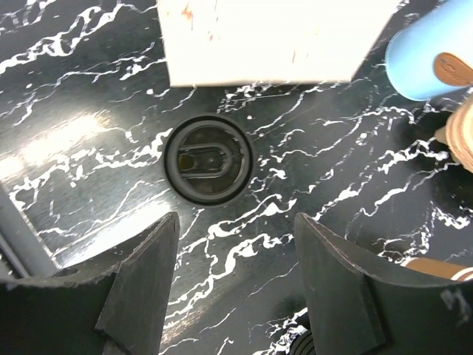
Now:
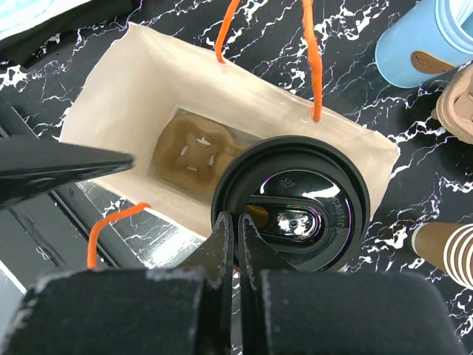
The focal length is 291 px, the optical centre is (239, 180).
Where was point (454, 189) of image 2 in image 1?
[447, 223]
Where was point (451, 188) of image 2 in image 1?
[444, 221]
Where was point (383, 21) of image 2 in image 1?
[400, 19]
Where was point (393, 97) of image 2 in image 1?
[398, 108]
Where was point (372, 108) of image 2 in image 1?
[375, 116]
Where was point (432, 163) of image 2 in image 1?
[429, 191]
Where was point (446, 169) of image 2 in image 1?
[442, 200]
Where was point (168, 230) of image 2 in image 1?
[101, 227]
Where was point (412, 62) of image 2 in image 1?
[433, 66]
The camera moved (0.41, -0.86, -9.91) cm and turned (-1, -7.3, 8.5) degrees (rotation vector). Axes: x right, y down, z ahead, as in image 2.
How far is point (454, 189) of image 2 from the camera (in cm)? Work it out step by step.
Same point in image 1: (447, 223)
Lens distortion: small
Without the rotation = (447, 223) rotated by (1, 7.3, -8.5) degrees = (513, 185)
Shift in x = 513 - 454 = 59 px
Pixels from centre = 513 - 239 = 274 px
Depth = (focal length · move right - pixels from centre · move ahead) / shift = (291 · 0.41 - 274 · (-9.91)) / 59 = (119.31 - (-2715.34)) / 59 = 2834.65 / 59 = 48.0 cm
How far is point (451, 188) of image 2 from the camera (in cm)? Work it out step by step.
Same point in image 1: (444, 221)
Lens distortion: small
Without the rotation = (444, 221) rotated by (1, 7.3, -8.5) degrees = (509, 183)
Shift in x = 509 - 451 = 58 px
Pixels from centre = 509 - 239 = 270 px
Depth = (focal length · move right - pixels from centre · move ahead) / shift = (291 · 0.41 - 270 · (-9.91)) / 58 = (119.31 - (-2675.7)) / 58 = 2795.01 / 58 = 48.2 cm
